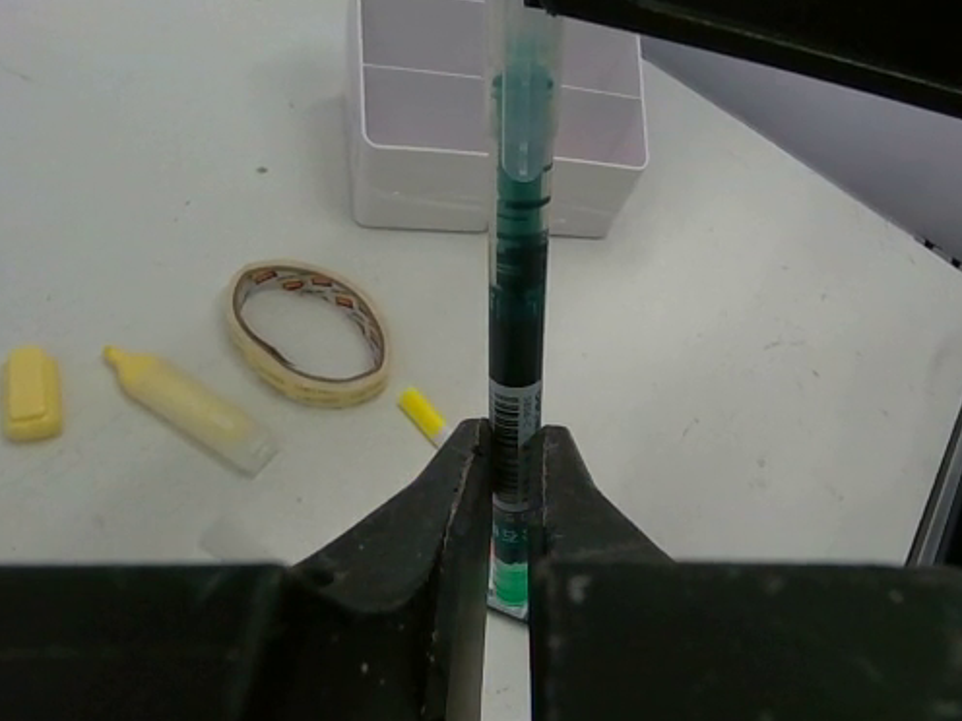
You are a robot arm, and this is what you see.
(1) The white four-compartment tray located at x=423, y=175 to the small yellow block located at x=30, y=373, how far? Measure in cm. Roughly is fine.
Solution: 24 centimetres
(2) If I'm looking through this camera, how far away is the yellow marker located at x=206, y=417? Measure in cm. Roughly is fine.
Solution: 38 centimetres
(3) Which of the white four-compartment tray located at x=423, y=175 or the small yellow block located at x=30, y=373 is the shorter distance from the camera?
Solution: the small yellow block
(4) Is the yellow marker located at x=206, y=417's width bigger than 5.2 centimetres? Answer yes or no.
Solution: no
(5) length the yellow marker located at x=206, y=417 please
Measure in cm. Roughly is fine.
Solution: 10 centimetres
